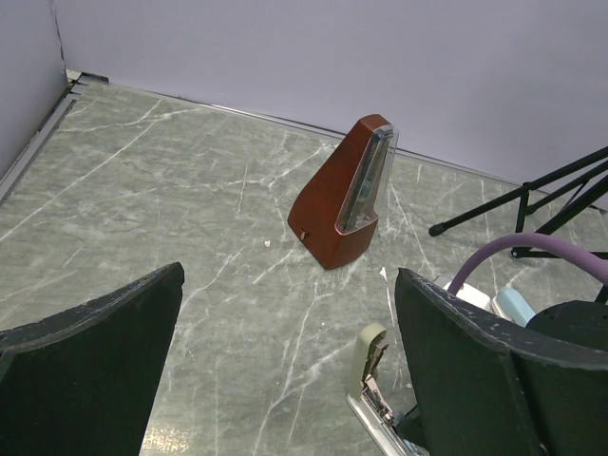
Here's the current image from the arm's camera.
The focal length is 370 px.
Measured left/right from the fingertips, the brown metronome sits 4 cm to the right.
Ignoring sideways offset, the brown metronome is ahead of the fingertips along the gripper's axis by 24 cm.
